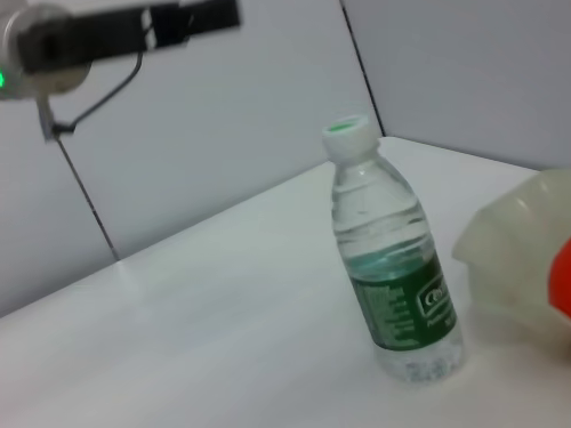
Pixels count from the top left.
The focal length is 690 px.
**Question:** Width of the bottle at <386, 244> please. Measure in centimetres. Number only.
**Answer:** 5.7

